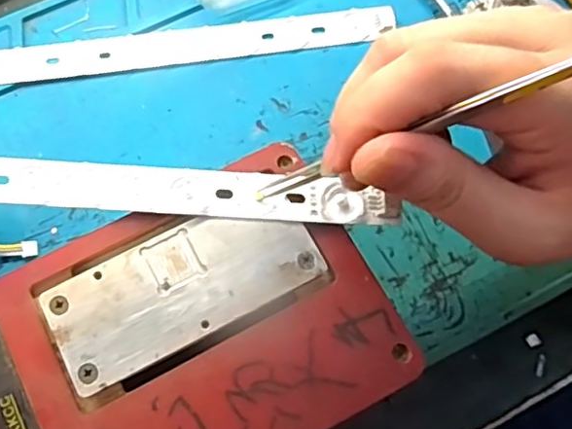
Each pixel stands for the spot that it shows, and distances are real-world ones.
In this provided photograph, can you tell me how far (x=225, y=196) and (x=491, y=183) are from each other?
3.59 inches

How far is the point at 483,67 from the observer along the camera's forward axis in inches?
6.91

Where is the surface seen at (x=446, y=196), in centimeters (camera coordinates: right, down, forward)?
(4.6, -0.6, 19.4)

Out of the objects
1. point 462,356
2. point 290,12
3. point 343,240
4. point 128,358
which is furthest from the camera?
point 290,12

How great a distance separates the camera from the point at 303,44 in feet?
1.057

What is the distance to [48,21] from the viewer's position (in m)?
0.304

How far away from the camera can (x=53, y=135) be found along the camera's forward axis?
0.289 metres

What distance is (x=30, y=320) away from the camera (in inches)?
8.41

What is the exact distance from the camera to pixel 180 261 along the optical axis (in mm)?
227

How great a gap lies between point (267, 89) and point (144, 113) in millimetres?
64

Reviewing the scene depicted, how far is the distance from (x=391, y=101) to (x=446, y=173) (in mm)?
27

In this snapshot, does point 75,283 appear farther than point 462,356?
No

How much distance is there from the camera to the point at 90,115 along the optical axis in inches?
11.65

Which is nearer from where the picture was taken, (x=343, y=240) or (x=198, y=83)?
(x=343, y=240)

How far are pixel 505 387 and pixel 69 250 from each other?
19.8 cm

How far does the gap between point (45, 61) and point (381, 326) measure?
203 mm

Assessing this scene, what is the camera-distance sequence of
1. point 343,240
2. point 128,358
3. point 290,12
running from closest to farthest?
point 128,358 < point 343,240 < point 290,12

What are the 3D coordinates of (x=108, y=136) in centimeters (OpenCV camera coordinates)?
(-8.9, -3.9, 29.4)

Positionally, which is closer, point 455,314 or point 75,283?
point 75,283

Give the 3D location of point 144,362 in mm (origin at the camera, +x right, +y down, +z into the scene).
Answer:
(-50, 52, 214)

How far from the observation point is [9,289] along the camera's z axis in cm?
21.3

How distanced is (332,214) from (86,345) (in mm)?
103

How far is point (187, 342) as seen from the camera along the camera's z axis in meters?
0.220
